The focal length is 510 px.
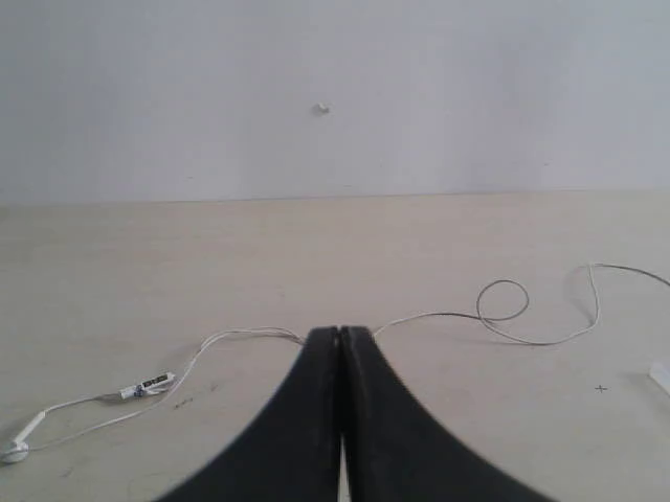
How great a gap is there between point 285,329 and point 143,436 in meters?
0.142

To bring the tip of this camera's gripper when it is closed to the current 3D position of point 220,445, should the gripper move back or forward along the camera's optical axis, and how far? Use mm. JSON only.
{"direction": "forward", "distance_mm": 220}

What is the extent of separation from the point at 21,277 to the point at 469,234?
1.601ft

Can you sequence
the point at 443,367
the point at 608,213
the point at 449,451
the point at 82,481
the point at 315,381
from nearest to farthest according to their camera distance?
the point at 449,451 → the point at 315,381 → the point at 82,481 → the point at 443,367 → the point at 608,213

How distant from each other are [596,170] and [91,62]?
700mm

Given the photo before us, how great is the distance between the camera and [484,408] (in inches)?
14.90

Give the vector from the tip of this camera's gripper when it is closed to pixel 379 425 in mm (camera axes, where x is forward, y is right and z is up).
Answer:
(-43, 5, 3)

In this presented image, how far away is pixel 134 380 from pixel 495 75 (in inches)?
21.52

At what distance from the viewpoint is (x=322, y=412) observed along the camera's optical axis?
0.080 meters

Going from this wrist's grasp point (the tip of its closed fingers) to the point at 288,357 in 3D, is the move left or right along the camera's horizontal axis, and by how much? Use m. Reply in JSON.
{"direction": "left", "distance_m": 0.038}

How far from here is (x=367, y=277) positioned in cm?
53.1

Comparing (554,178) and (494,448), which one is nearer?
(494,448)

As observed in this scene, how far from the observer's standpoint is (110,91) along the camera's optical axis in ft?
1.923

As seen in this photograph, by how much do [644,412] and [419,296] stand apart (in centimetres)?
20.2

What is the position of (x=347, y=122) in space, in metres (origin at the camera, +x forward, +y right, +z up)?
(0.657, 0.018, 0.134)

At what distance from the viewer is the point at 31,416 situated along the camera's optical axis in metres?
0.352

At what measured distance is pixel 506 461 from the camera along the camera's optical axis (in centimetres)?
33.8

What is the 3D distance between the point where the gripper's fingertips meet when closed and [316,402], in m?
0.037

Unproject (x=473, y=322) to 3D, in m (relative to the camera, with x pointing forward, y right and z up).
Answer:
(0.472, 0.128, -0.087)

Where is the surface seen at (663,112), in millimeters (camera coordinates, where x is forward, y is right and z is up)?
(751, 476, 167)

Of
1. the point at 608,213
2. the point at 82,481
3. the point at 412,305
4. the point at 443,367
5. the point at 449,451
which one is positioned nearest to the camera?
the point at 449,451

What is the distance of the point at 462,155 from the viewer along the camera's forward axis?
0.718 metres

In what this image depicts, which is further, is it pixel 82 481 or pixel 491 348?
pixel 491 348

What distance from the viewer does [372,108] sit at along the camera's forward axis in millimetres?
654

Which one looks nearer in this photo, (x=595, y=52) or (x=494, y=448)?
(x=494, y=448)

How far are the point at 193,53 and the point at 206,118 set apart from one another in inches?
2.97

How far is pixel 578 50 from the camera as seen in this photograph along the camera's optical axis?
2.201 ft
